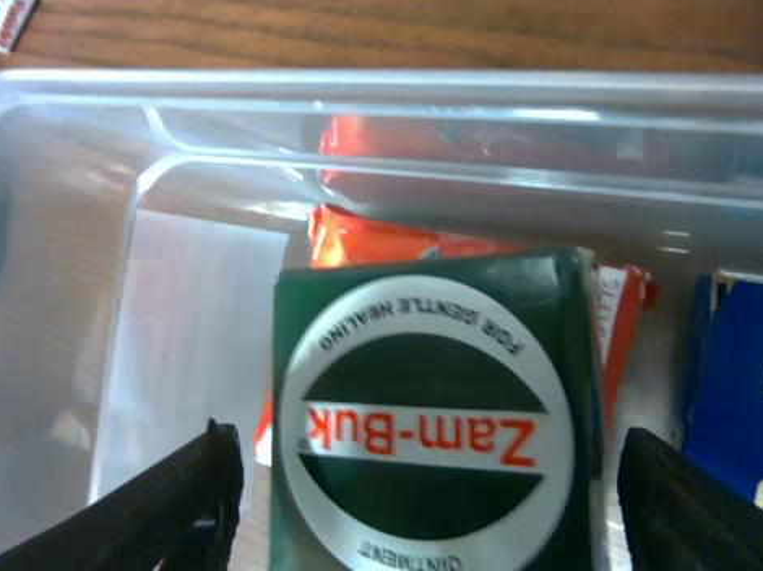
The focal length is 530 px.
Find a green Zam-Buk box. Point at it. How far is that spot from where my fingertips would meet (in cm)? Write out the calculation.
Where the fingertips would meet: at (429, 470), depth ~ 9.5 cm
Green Zam-Buk box: at (437, 440), depth ~ 9.1 cm
Forward = object depth - fingertip depth = 9.1 - 9.5 = -0.4 cm
Right of the fingertips ~ 0.1 cm
Down from the fingertips ~ -0.6 cm
Total distance = sqrt(forward**2 + right**2 + down**2) = sqrt((-0.4)**2 + 0.1**2 + (-0.6)**2) = 0.7 cm
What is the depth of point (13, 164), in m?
0.236
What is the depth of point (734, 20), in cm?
13.6
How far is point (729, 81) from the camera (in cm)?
13.6
